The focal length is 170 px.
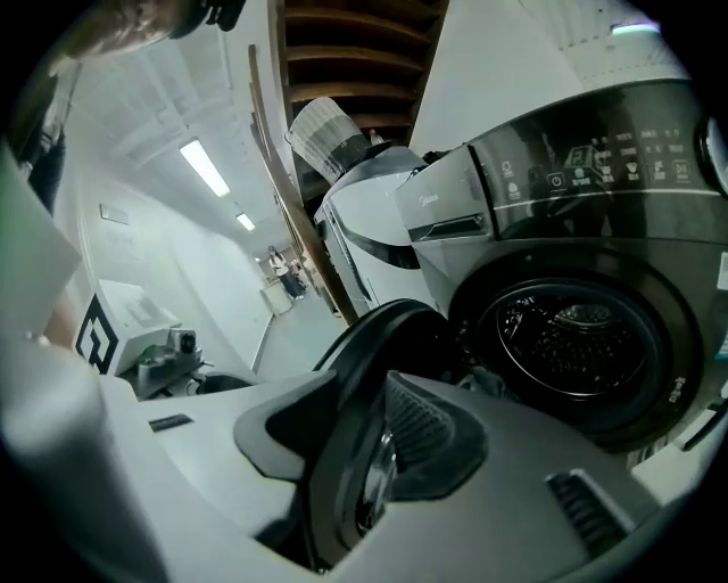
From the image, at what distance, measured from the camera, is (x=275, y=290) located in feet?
12.933

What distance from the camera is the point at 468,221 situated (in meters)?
0.223

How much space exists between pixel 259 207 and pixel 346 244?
13.812 feet

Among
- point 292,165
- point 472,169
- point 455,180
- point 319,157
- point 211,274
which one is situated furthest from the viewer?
point 211,274

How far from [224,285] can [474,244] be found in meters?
3.488

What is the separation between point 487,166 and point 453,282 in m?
0.215

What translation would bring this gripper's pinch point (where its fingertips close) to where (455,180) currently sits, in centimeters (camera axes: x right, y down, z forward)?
(13.2, -20.6, 9.6)

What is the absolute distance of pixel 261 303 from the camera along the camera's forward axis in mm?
3565

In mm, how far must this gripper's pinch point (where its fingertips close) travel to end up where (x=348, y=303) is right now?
1712

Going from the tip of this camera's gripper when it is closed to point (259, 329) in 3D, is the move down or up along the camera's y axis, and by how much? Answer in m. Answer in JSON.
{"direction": "down", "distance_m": 0.696}

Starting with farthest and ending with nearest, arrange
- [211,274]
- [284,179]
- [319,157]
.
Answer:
[211,274] → [284,179] → [319,157]

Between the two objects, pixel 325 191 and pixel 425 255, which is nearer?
pixel 425 255

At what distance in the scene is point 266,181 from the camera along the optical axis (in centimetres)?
270.8

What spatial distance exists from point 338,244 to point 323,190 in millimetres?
992

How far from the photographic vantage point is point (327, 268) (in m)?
1.681

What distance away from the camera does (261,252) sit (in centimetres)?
497.4

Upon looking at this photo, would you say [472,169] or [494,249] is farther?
[494,249]

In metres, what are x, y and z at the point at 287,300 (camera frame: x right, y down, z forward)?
(-1.993, 0.268, 4.079)

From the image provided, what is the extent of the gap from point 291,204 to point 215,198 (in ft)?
7.434

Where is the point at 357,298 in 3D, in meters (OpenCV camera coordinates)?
(-0.056, 0.060, 1.077)

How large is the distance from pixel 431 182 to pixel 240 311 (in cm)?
333.8

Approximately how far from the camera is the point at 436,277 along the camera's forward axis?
0.364 metres

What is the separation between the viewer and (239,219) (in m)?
2.934

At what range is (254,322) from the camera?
280.4cm

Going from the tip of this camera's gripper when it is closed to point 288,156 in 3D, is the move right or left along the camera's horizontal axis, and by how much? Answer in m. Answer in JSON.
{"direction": "left", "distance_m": 0.620}

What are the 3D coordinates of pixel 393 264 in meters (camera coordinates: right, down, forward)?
(0.106, -0.099, 0.681)

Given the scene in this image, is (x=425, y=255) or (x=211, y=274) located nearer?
(x=425, y=255)
